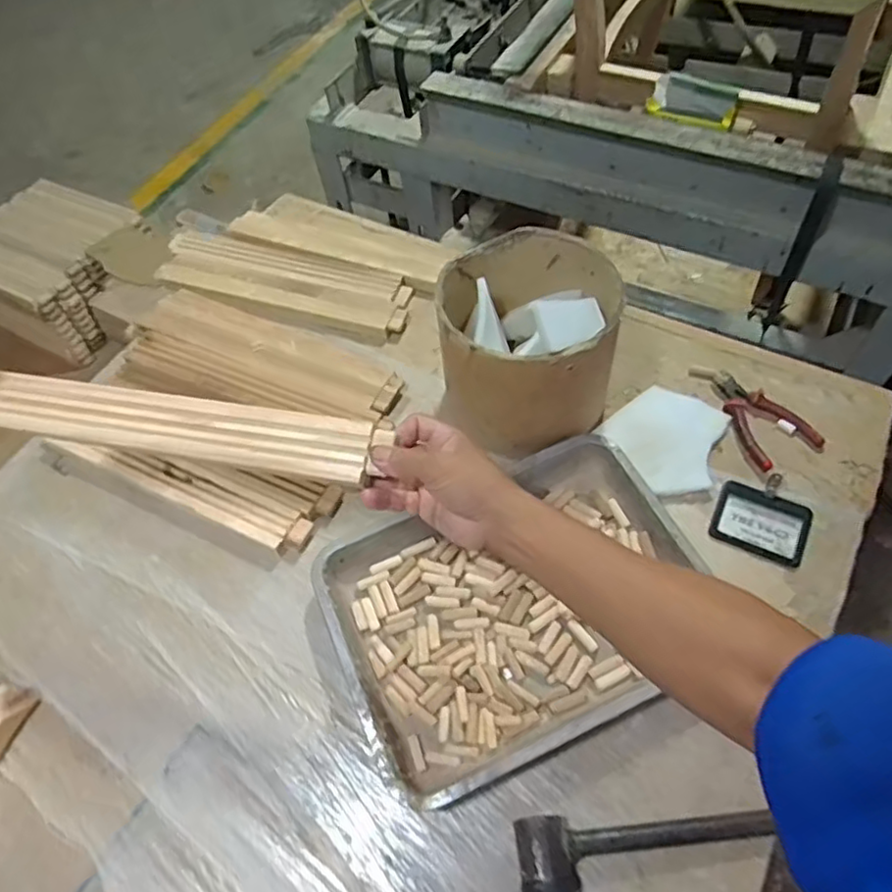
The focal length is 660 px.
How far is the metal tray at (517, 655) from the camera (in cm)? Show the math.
Opposite edges: (365, 734), (704, 564)
Real span ≈ 41.6 cm
Apparent span = √((704 − 365)² + (734 − 564)²) = 379 px
Depth = focal length × real span / apparent span = 660 × 41.6 / 379 = 72.4 cm
